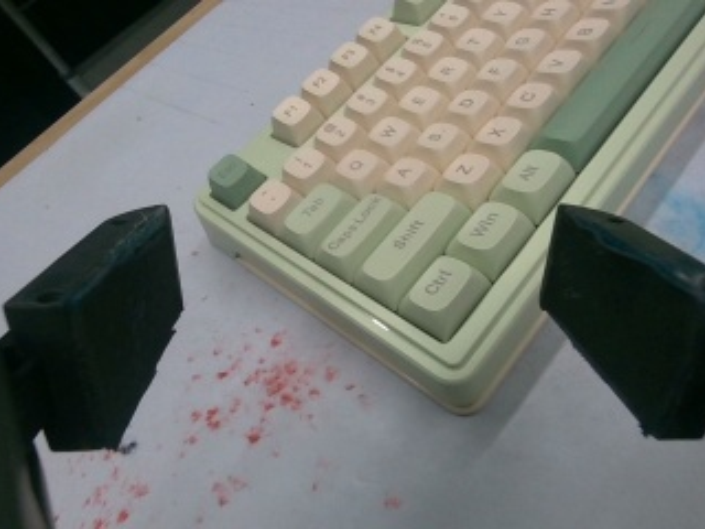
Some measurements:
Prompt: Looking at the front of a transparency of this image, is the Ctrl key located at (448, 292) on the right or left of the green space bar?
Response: left

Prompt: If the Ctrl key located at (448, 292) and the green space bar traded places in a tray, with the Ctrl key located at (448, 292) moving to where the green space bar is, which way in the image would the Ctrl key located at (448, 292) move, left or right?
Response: right

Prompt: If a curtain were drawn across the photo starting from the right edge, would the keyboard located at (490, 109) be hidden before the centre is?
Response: yes

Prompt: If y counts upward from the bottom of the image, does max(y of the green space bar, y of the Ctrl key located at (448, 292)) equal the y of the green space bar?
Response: yes

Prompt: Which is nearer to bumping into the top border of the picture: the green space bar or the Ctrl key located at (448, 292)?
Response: the green space bar

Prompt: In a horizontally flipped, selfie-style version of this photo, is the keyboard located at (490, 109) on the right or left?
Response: left

